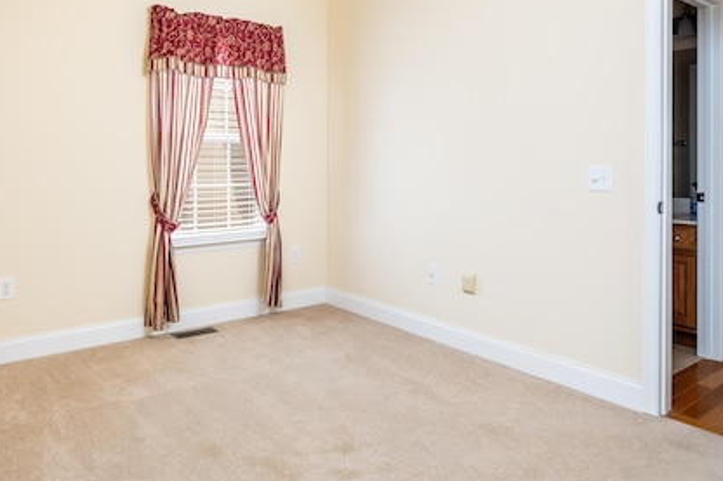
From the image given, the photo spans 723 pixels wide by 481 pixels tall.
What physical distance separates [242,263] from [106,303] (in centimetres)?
99

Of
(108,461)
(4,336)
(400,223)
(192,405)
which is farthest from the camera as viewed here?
(400,223)

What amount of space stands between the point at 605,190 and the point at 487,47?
1100 millimetres

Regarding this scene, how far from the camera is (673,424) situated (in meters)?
2.69

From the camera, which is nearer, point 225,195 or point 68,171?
point 68,171

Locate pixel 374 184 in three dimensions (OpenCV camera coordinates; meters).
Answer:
(0.09, -0.42, 4.28)

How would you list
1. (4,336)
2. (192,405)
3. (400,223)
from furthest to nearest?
1. (400,223)
2. (4,336)
3. (192,405)

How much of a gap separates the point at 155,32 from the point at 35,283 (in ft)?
5.64

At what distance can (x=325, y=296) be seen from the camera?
189 inches

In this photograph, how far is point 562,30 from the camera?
298cm

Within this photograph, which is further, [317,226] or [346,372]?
[317,226]

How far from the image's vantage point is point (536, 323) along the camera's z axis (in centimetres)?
326

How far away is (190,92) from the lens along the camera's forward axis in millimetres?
3809

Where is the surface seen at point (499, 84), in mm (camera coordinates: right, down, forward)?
(788, -900, 3313)

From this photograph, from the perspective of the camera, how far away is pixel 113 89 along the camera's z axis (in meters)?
3.56

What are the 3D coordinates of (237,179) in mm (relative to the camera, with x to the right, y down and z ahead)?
(-914, -451, 4222)

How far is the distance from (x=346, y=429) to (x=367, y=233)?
2.01 m

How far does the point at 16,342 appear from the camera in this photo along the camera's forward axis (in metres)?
3.34

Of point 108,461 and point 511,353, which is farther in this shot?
point 511,353

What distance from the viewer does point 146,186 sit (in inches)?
148

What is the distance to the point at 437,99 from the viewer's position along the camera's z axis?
372 centimetres

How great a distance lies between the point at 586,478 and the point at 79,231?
301 centimetres

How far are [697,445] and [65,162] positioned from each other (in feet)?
11.6
